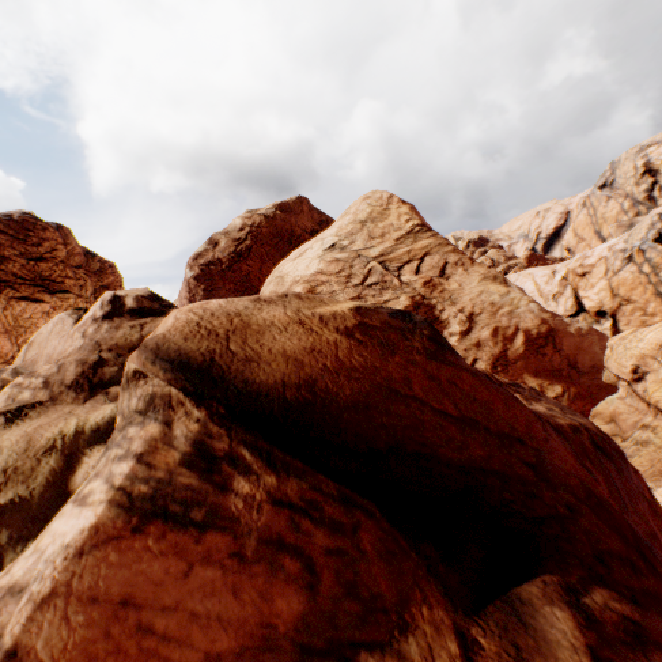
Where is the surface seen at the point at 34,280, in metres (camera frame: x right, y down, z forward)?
(-18.87, -3.23, 26.59)

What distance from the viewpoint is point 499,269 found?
260 feet

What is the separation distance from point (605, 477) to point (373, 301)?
82.8 feet

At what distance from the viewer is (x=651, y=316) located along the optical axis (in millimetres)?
45188

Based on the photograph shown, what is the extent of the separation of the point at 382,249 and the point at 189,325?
111ft

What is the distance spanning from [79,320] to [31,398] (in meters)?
3.16

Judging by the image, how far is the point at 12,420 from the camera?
6.49 meters

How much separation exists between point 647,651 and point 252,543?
3.79 meters

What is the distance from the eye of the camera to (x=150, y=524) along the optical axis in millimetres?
3869

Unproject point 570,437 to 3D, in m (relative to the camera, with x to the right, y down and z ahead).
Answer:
(4.84, 2.14, 9.20)

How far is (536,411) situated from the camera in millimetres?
9570

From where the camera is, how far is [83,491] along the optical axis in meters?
4.00

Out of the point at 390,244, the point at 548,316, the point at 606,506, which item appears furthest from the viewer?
the point at 390,244

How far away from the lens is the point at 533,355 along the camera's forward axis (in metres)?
30.5

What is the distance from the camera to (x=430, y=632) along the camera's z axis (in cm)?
416

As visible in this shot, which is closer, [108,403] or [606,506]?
[606,506]

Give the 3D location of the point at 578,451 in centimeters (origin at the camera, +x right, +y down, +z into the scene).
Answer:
(478, 233, 879)

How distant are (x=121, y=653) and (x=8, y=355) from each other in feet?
89.9

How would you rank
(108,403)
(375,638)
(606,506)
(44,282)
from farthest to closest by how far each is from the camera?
(44,282), (108,403), (606,506), (375,638)

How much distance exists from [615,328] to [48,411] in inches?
2109

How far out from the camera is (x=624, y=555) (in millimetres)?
5378

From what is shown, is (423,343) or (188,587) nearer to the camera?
(188,587)

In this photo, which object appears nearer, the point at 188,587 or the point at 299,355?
the point at 188,587
